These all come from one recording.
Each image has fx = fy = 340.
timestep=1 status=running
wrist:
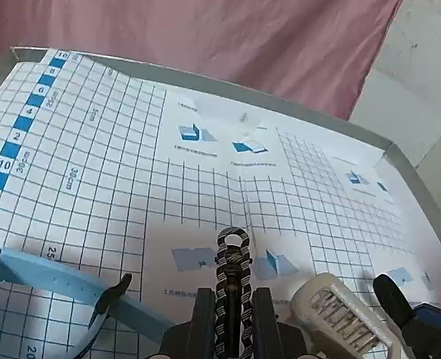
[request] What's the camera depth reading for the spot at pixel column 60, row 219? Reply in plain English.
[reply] Measured from the camera, the spot at pixel column 60, row 219 is 14.9 cm away.
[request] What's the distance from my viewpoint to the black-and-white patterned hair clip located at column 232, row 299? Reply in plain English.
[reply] The scene depth at the black-and-white patterned hair clip located at column 232, row 299 is 11.6 cm.
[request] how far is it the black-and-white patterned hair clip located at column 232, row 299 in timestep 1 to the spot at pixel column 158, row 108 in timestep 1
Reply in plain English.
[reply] The black-and-white patterned hair clip located at column 232, row 299 in timestep 1 and the spot at pixel column 158, row 108 in timestep 1 sit about 15.5 cm from each other.
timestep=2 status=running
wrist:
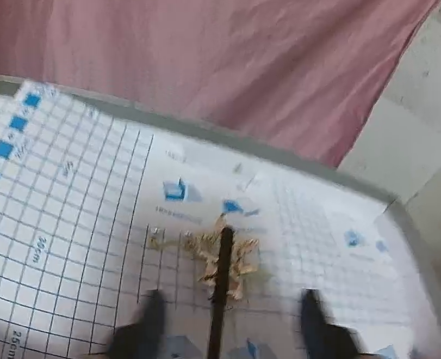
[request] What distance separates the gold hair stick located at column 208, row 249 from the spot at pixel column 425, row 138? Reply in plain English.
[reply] The segment joining the gold hair stick located at column 208, row 249 and the spot at pixel column 425, row 138 has a length of 91.7 cm.
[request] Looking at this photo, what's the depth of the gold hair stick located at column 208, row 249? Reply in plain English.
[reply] The gold hair stick located at column 208, row 249 is at a depth of 18.9 cm.
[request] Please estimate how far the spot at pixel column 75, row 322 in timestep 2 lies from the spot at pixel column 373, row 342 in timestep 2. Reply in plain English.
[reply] As the crow flies, the spot at pixel column 75, row 322 in timestep 2 to the spot at pixel column 373, row 342 in timestep 2 is 18.1 cm.
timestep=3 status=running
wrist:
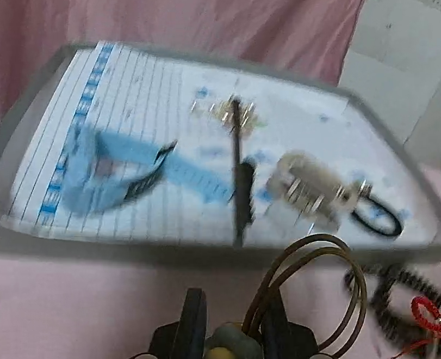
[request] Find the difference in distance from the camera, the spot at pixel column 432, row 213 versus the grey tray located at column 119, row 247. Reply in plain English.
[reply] In this image, the spot at pixel column 432, row 213 is behind the grey tray located at column 119, row 247 by roughly 10.6 cm.
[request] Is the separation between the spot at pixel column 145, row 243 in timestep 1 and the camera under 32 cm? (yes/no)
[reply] Yes
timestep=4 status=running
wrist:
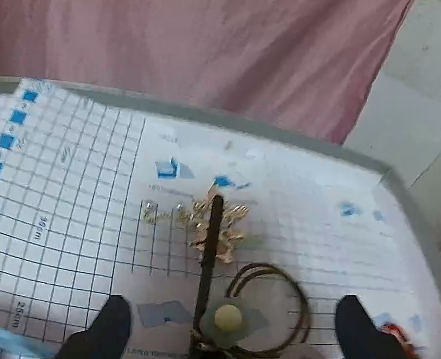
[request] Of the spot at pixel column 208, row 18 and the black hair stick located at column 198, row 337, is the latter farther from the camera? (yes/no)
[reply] No
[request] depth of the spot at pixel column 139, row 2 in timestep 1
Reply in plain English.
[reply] The distance from the camera to the spot at pixel column 139, row 2 in timestep 1 is 54.0 cm.
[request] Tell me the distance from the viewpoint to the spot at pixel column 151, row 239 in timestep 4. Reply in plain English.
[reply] The distance between the camera and the spot at pixel column 151, row 239 in timestep 4 comes out to 18.1 cm.
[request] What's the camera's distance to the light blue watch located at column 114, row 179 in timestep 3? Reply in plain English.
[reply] The range from the camera to the light blue watch located at column 114, row 179 in timestep 3 is 17.7 cm.
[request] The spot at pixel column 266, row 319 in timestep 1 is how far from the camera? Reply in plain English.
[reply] The distance between the lens and the spot at pixel column 266, row 319 in timestep 1 is 9.4 cm.
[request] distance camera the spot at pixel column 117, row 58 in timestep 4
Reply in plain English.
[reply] The distance between the camera and the spot at pixel column 117, row 58 in timestep 4 comes out to 60.2 cm.
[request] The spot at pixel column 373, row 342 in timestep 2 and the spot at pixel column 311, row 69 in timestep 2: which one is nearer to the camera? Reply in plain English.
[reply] For the spot at pixel column 373, row 342 in timestep 2 versus the spot at pixel column 311, row 69 in timestep 2, closer to the camera is the spot at pixel column 373, row 342 in timestep 2.
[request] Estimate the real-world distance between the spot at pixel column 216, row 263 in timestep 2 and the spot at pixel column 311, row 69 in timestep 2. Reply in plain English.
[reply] The distance from the spot at pixel column 216, row 263 in timestep 2 to the spot at pixel column 311, row 69 in timestep 2 is 54.2 cm.
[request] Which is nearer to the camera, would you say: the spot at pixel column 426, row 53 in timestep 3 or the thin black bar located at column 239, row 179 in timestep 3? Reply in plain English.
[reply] Between the thin black bar located at column 239, row 179 in timestep 3 and the spot at pixel column 426, row 53 in timestep 3, the nearer to the camera turns out to be the thin black bar located at column 239, row 179 in timestep 3.
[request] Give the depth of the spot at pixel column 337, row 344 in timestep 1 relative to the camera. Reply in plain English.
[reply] The z-distance from the camera to the spot at pixel column 337, row 344 in timestep 1 is 11.8 cm.
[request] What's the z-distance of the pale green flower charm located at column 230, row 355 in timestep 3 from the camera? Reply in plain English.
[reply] The depth of the pale green flower charm located at column 230, row 355 in timestep 3 is 9.3 cm.
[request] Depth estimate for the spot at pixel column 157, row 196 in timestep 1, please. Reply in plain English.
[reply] Looking through the camera, the spot at pixel column 157, row 196 in timestep 1 is about 18.4 cm away.
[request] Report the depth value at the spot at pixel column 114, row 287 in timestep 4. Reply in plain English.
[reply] Looking through the camera, the spot at pixel column 114, row 287 in timestep 4 is about 15.4 cm away.
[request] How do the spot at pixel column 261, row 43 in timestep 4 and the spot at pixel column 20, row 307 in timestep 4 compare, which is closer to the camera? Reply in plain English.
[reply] Of the two, the spot at pixel column 261, row 43 in timestep 4 and the spot at pixel column 20, row 307 in timestep 4, the one nearest the camera is the spot at pixel column 20, row 307 in timestep 4.
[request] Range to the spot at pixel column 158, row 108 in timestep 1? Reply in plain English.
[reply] The scene depth at the spot at pixel column 158, row 108 in timestep 1 is 22.9 cm.
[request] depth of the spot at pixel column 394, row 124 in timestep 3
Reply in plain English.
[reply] The spot at pixel column 394, row 124 in timestep 3 lies at roughly 107.3 cm from the camera.
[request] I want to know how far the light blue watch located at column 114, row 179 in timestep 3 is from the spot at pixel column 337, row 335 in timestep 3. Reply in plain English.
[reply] The vector from the light blue watch located at column 114, row 179 in timestep 3 to the spot at pixel column 337, row 335 in timestep 3 has a length of 15.0 cm.
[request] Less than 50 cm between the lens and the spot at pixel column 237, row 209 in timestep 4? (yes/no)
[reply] Yes
